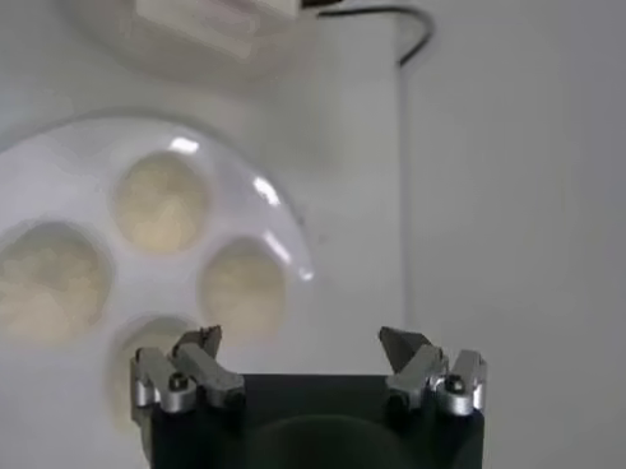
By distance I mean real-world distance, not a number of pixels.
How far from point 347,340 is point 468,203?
19.9cm

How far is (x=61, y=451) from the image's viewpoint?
29.0 cm

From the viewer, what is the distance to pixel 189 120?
0.394 metres

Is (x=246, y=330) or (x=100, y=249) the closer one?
(x=100, y=249)

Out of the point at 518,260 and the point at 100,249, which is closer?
the point at 100,249

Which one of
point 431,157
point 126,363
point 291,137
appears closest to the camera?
point 126,363

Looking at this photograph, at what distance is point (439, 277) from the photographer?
0.495 metres

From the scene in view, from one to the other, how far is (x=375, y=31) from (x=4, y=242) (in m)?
0.488

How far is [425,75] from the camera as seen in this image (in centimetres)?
56.0

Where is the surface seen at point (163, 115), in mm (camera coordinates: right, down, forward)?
(-138, -110, 381)

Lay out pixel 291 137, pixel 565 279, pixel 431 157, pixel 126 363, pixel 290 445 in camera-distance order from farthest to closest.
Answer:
pixel 431 157
pixel 291 137
pixel 565 279
pixel 126 363
pixel 290 445

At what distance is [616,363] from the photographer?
13.61 inches

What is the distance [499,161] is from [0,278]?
45.6 cm

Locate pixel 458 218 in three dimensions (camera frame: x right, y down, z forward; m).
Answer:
(0.161, -0.017, 0.483)

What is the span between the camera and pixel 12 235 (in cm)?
29.1

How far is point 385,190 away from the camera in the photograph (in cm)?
52.1

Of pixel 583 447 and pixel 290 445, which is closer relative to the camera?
pixel 290 445

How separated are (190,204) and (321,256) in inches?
5.98

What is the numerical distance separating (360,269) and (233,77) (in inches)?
9.68

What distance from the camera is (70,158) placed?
319 mm

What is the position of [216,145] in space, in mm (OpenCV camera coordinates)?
(-93, -84, 399)

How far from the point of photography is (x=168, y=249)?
35.9cm

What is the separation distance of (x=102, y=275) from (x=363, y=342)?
0.275m
